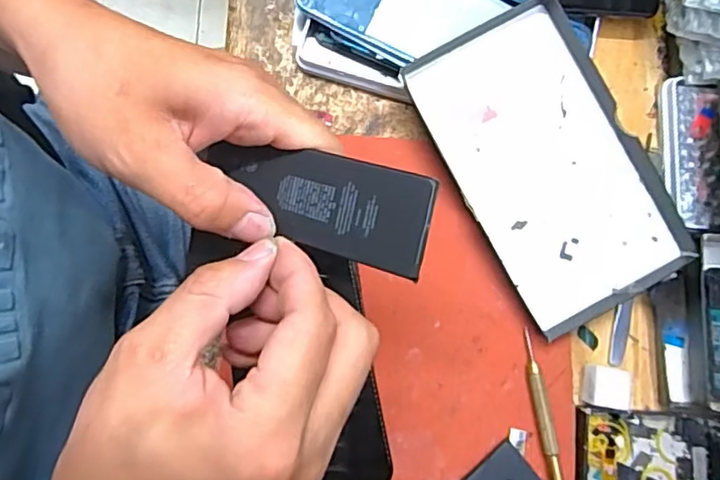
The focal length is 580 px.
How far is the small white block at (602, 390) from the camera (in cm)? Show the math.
Endpoints: (580, 387), (631, 387)
Physical size: about 3.0 cm
Apparent size = 631 - 580 = 51 px
Distance from the camera = focal length * physical size / apparent size = 580 * 3.0 / 51 = 34.1 cm
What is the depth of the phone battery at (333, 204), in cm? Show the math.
Endpoints: (202, 156), (432, 213)
Physical size: about 9.6 cm
Apparent size = sqrt((432 - 202)^2 + (213 - 156)^2) = 237 px
Distance from the camera = focal length * physical size / apparent size = 580 * 9.6 / 237 = 23.5 cm
